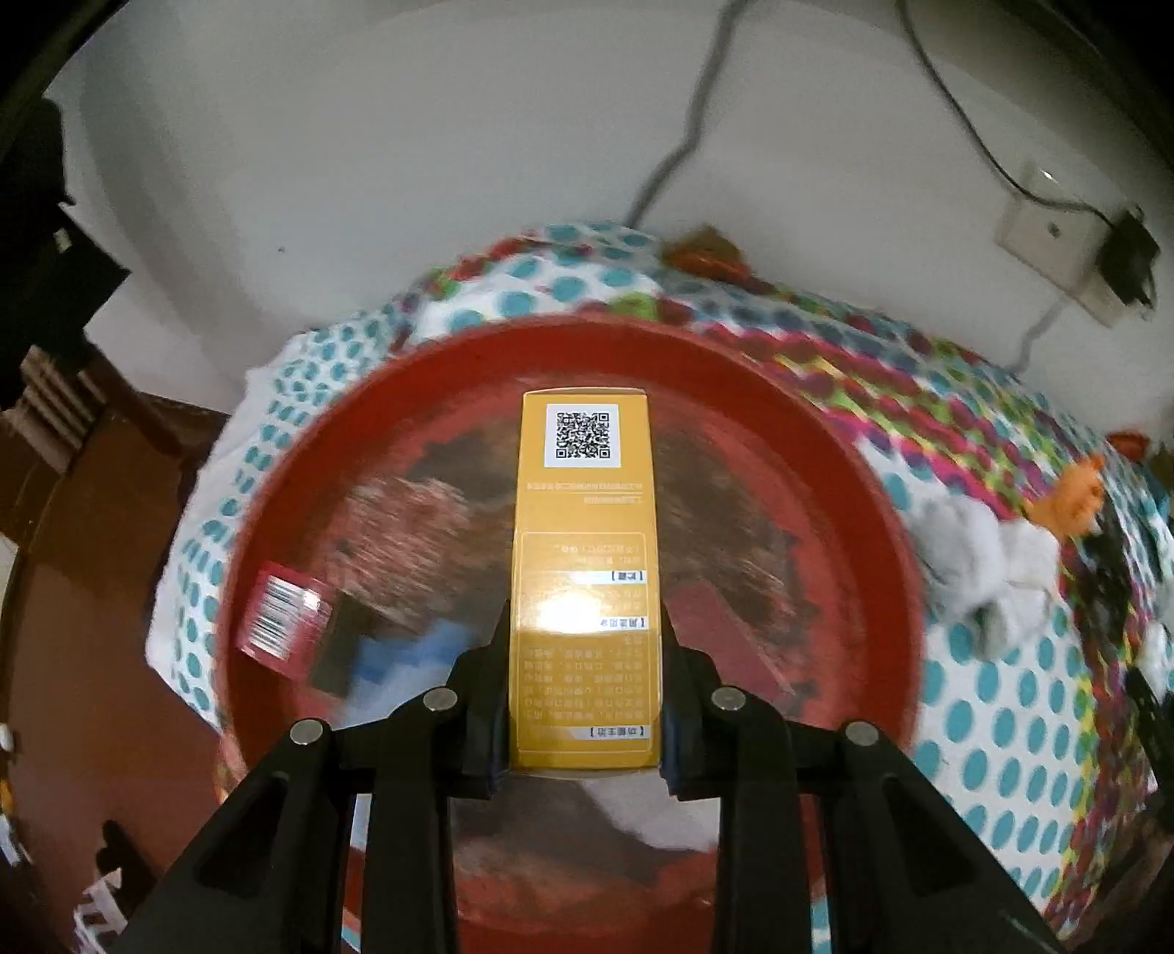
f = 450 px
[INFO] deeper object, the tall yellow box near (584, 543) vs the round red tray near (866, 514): round red tray
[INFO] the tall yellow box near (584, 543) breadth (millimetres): 31
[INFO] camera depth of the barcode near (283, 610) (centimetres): 15.3
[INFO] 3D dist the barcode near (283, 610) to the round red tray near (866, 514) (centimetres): 26.4
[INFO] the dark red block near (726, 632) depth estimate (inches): 6.4
